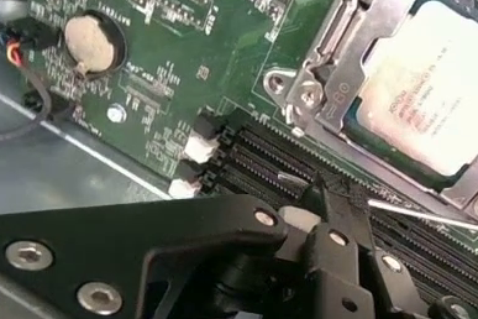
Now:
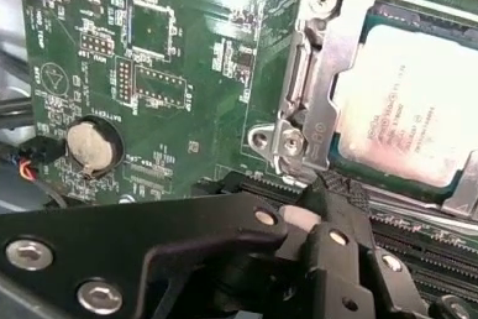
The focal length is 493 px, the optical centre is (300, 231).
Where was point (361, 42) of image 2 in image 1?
[410, 13]
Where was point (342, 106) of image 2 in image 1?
[372, 73]
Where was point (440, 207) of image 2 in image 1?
[437, 193]
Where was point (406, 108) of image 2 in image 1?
[435, 91]
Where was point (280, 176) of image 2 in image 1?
[289, 126]
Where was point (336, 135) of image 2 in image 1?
[358, 99]
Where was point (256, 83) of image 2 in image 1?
[287, 24]
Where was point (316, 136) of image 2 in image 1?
[338, 96]
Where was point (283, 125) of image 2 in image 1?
[305, 75]
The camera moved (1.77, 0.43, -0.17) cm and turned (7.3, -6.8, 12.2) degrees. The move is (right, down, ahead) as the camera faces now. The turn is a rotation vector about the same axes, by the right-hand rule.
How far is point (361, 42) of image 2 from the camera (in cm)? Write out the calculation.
Same point in image 1: (410, 13)
Lens distortion: small
With the camera's turn undone = (410, 13) rotated by (-7.3, 6.8, -12.2) degrees = (424, 56)
Disparity in x = 424 - 361 = 63 px
Pixels from centre = 424 - 300 = 124 px
Depth = (focal length × move right - pixels from centre × move ahead) / disparity = (493 × 1.77 - 124 × (-0.17)) / 63 = (872.61 - (-21.08)) / 63 = 893.69 / 63 = 14.2 cm
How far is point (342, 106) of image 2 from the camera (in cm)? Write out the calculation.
Same point in image 1: (372, 73)
Lens distortion: small
With the camera's turn undone = (372, 73) rotated by (-7.3, 6.8, -12.2) degrees = (401, 120)
Disparity in x = 401 - 342 = 59 px
Pixels from centre = 401 - 300 = 101 px
Depth = (focal length × move right - pixels from centre × move ahead) / disparity = (493 × 1.77 - 101 × (-0.17)) / 59 = (872.61 - (-17.17)) / 59 = 889.78 / 59 = 15.1 cm
